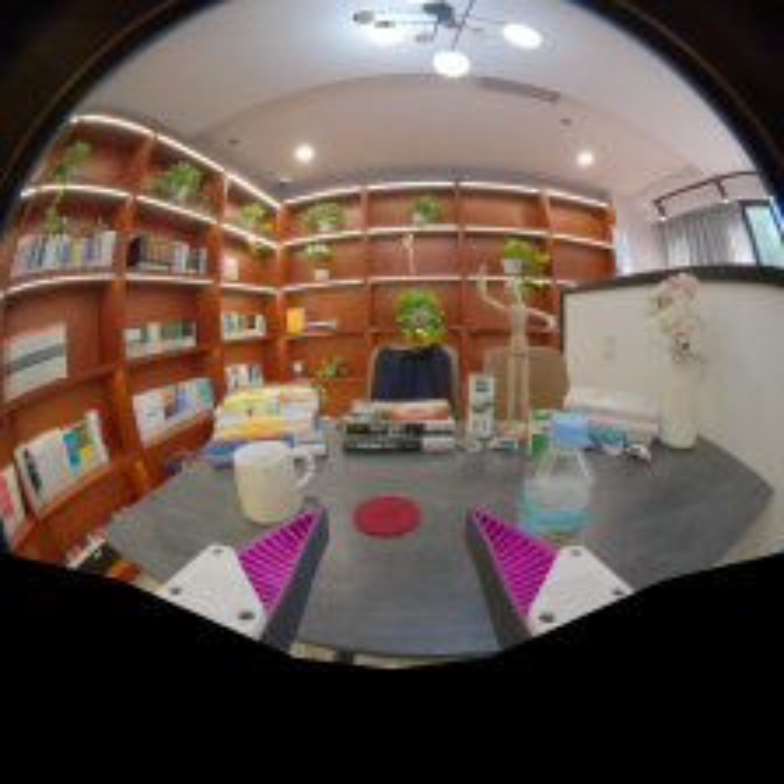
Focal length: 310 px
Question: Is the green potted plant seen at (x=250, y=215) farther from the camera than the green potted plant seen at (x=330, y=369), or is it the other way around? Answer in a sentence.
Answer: My answer is the green potted plant seen at (x=330, y=369).

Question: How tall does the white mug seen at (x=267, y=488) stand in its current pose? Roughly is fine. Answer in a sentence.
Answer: I'd say 3 in.

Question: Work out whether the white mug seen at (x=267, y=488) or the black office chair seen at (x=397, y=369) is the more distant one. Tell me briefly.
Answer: Looks like the black office chair.

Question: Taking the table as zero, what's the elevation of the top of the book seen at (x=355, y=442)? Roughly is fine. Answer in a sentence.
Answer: Its top is 1 in up.

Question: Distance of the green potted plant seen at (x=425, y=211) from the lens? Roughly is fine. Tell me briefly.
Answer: About 86 in from the camera.

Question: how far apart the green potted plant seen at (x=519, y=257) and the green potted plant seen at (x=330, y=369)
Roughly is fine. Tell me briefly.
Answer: Just about 73 in.

